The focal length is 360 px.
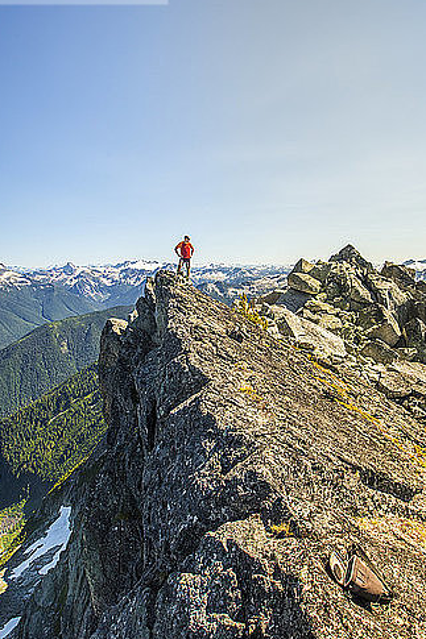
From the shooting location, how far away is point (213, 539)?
9249mm

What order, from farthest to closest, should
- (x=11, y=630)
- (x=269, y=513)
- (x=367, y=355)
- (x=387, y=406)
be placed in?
1. (x=11, y=630)
2. (x=367, y=355)
3. (x=387, y=406)
4. (x=269, y=513)

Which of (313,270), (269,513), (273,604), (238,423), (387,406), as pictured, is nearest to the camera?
(273,604)

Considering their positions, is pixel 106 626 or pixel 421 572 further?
pixel 106 626

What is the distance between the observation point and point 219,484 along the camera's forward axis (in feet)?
33.9

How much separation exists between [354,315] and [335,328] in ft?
14.3

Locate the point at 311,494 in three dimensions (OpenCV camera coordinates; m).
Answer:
(2.59, 4.57, 9.51)

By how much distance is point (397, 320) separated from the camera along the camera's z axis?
31484mm

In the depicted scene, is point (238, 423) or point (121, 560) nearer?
point (238, 423)

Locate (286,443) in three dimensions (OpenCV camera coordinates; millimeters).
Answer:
(2193, 3655, 10741)

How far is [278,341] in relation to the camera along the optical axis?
18.6 meters

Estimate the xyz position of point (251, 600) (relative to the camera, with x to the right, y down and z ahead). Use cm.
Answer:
(84, 602, 801)

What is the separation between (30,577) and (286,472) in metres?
63.0

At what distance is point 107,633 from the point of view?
458 inches

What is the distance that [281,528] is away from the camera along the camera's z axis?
8758 millimetres

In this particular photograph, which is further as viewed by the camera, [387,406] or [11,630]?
[11,630]

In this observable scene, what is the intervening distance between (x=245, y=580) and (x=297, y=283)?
97.7 feet

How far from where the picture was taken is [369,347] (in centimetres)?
2361

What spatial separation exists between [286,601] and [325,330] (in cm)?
1962

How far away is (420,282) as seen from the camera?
45206 millimetres

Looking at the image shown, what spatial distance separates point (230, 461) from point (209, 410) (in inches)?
75.5

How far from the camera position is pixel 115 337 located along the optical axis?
37.0 metres

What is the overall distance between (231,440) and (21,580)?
6431 cm
